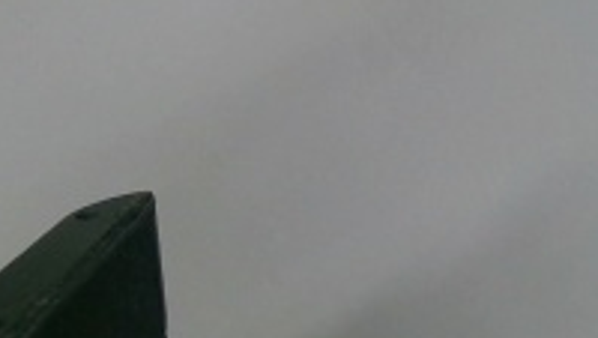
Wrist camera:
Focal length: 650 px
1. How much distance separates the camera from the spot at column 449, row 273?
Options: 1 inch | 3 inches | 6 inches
6 inches
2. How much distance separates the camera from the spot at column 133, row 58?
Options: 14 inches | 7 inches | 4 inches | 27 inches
7 inches
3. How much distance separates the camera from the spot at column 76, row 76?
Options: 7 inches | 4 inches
7 inches
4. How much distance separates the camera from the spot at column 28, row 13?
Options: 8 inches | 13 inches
8 inches
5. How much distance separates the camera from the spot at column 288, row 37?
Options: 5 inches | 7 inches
7 inches
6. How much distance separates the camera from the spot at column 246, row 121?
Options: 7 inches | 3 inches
7 inches
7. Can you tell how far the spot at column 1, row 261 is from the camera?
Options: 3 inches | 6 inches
6 inches
